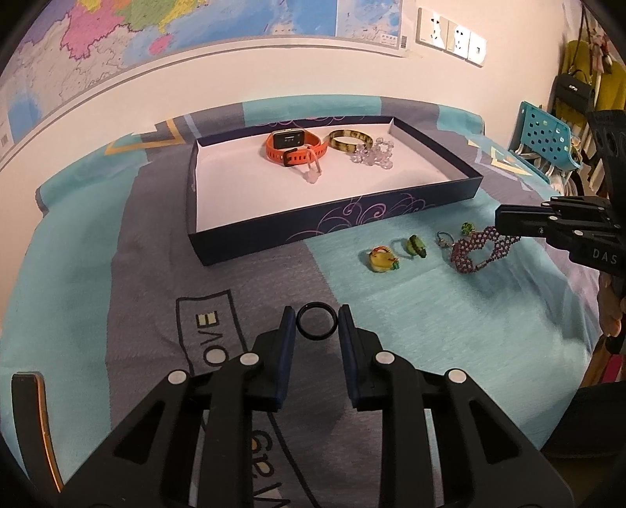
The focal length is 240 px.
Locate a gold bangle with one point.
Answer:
(348,140)

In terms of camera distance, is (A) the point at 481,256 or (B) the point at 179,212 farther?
(B) the point at 179,212

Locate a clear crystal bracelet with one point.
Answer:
[375,152]

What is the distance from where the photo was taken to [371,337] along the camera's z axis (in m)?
0.092

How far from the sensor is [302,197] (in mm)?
216

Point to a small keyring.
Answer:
(444, 238)

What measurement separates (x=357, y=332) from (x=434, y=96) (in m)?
0.567

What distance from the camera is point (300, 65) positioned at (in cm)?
30.3

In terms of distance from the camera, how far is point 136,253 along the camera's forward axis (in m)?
0.164

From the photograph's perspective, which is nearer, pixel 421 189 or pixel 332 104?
pixel 421 189

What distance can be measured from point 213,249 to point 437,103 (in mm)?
569

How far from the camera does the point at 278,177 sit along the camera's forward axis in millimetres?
236

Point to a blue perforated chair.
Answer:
[544,136]

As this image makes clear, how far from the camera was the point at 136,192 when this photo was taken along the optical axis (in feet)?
0.725

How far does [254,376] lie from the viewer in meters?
0.072

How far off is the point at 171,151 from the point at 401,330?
0.388 m

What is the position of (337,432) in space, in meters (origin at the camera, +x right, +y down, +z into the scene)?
(0.011, 0.092, 0.097)

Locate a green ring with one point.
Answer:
(414, 245)

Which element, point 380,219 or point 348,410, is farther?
point 380,219

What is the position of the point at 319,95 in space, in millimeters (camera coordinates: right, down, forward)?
(7, -270, 350)

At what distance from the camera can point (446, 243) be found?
0.186 meters

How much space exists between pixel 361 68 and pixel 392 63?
0.235ft

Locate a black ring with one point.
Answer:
[316,320]
